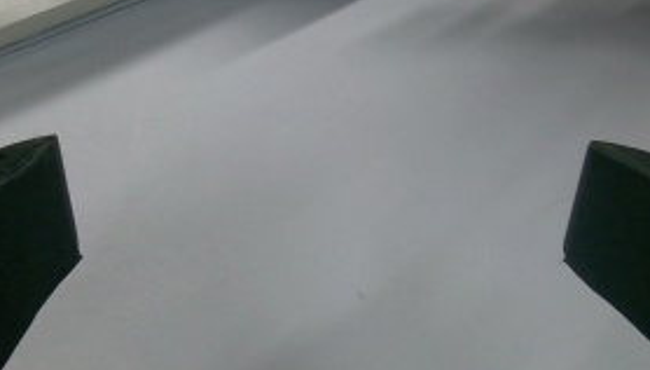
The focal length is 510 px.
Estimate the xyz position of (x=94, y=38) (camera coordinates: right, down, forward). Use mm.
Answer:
(-115, -73, 243)

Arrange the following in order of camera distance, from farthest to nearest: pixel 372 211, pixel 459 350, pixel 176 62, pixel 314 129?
pixel 176 62 → pixel 314 129 → pixel 372 211 → pixel 459 350

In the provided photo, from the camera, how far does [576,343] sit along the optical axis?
16.0 cm

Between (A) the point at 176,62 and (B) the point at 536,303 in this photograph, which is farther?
(A) the point at 176,62

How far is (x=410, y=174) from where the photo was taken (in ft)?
0.650

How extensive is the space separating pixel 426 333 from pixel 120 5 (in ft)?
0.719

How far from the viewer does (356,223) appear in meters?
0.182

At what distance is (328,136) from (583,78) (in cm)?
12.7

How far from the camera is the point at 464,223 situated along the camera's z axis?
0.186m

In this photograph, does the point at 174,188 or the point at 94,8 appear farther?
the point at 94,8

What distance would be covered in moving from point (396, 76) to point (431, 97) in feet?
0.066

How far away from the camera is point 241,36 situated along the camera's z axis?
0.820 feet

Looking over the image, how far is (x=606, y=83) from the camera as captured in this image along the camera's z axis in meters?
0.241

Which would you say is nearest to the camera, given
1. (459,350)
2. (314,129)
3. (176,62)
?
(459,350)

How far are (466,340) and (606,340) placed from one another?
0.139ft

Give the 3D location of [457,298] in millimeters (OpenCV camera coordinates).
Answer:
(42, 36, 167)

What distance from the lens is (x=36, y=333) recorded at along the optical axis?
0.488 feet

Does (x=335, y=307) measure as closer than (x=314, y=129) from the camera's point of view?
Yes

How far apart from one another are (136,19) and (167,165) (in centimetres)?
10.5

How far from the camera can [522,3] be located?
0.924 feet

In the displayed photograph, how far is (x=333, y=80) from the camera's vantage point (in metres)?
0.232

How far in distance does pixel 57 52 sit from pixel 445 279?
20.4cm

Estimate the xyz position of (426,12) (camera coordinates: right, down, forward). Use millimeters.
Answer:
(53, -91, 271)
